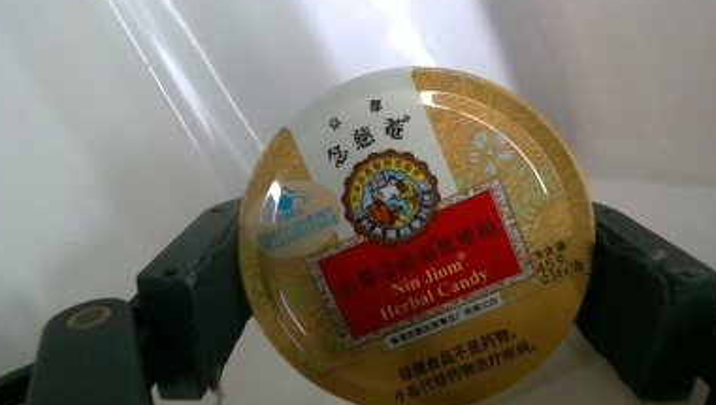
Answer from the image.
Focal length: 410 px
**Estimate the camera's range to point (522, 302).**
8.0 cm.

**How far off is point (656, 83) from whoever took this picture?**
17.0 cm.

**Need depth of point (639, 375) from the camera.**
6.9 cm.

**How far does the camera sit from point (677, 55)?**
16.8 cm.

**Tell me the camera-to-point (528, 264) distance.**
7.9 cm.

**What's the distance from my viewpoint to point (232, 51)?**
16.0 cm.

